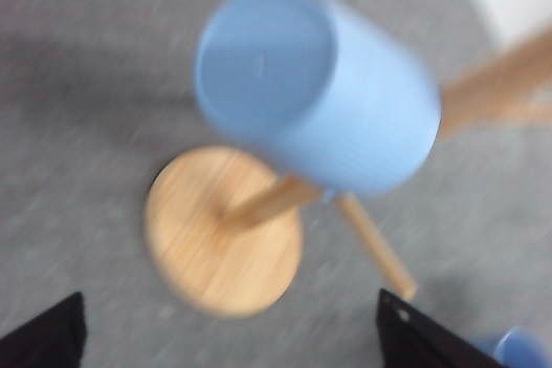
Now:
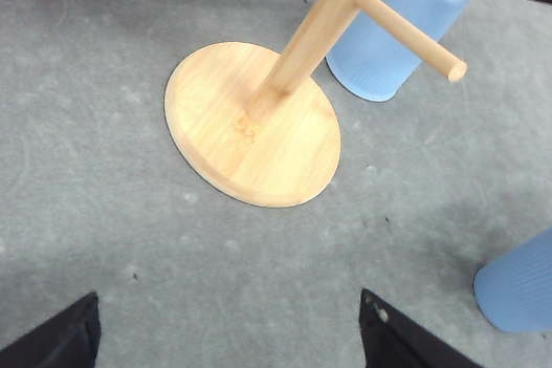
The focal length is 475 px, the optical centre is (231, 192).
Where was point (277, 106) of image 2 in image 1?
[247, 229]
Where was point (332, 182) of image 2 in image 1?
[291, 285]
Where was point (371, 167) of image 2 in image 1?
[324, 265]
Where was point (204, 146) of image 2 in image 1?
[181, 263]
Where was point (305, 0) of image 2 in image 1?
hidden
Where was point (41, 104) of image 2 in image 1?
[31, 227]
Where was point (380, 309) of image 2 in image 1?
on the gripper
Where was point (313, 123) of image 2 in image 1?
[278, 230]
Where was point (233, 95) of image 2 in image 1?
[208, 207]
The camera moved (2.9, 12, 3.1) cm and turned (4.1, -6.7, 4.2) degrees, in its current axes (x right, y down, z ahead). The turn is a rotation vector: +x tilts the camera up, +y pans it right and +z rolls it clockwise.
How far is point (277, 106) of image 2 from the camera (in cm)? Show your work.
Same point in image 1: (247, 229)
Lens distortion: small
With the camera's turn undone = (247, 229) rotated by (-4.1, 6.7, -4.2) degrees = (307, 261)
Disparity in y = 261 - 106 = 155 px
Pixels from centre = 261 - 192 = 69 px
Depth = (focal length · move down - pixels from centre · move ahead) / disparity = (475 · 12 - 69 · 3.1) / 155 = (5700 - 213.9) / 155 = 5486.1 / 155 = 35.4 cm
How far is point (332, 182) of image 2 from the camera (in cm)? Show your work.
Same point in image 1: (291, 285)
Lens distortion: small
With the camera's turn undone = (291, 285) rotated by (-4.1, 6.7, -4.2) degrees = (358, 317)
Disparity in y = 317 - 182 = 135 px
Pixels from centre = 317 - 192 = 125 px
Depth = (focal length · move down - pixels from centre · move ahead) / disparity = (475 · 12 - 125 · 3.1) / 135 = (5700 - 387.5) / 135 = 5312.5 / 135 = 39.4 cm
